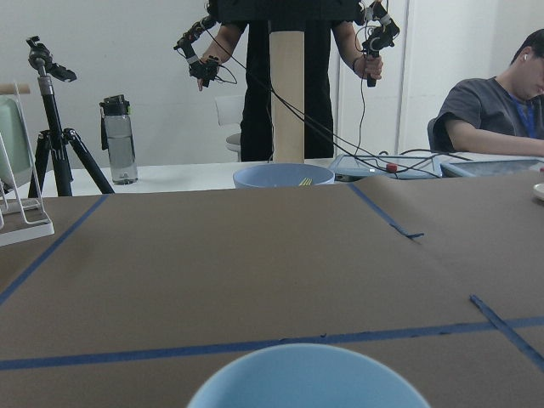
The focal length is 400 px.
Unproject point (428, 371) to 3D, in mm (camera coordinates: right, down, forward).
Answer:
(100, 106, 252)

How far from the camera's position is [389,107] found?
254.6cm

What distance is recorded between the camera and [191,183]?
1.074 meters

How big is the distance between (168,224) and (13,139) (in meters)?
0.211

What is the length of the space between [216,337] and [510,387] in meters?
0.193

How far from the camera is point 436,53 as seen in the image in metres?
2.476

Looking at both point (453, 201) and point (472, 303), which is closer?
point (472, 303)

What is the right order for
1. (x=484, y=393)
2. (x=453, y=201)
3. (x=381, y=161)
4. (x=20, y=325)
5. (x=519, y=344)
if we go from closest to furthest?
(x=484, y=393), (x=519, y=344), (x=20, y=325), (x=453, y=201), (x=381, y=161)

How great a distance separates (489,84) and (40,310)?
1688 mm

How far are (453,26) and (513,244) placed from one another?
2.474 metres

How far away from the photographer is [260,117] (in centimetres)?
137.2

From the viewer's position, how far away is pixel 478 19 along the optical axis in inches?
96.38

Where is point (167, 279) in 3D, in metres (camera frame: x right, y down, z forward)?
(-0.099, 0.069, 0.373)

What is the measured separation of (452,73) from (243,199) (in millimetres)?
2424

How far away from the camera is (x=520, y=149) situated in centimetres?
130.6

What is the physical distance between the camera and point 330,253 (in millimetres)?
417

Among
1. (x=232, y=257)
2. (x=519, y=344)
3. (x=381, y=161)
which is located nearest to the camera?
(x=519, y=344)

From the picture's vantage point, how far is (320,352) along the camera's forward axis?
0.175m

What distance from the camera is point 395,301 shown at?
329mm

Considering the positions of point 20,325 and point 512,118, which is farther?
point 512,118

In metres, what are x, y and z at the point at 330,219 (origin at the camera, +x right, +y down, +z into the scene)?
(0.075, 0.017, 0.511)

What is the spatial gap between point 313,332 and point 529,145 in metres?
1.327

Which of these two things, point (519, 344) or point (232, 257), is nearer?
point (519, 344)
